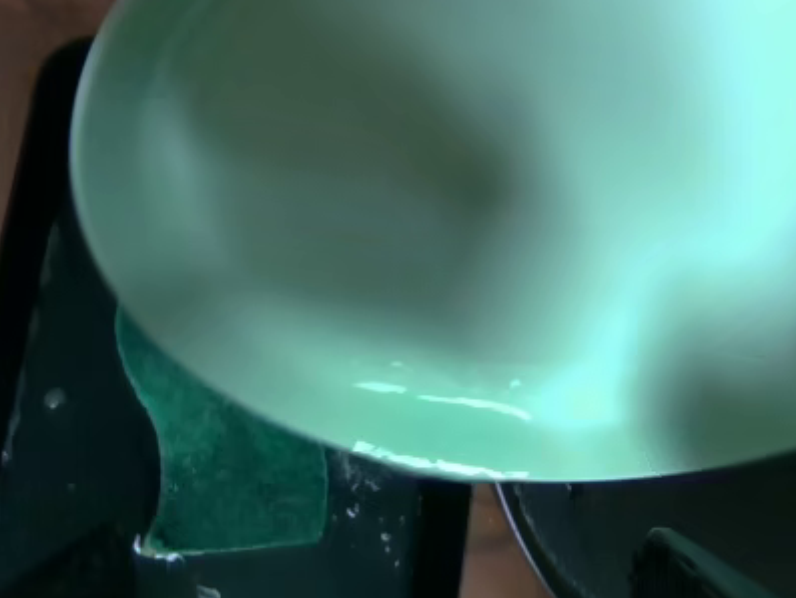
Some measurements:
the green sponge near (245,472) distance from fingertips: 17.2 cm
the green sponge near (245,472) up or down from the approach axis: down
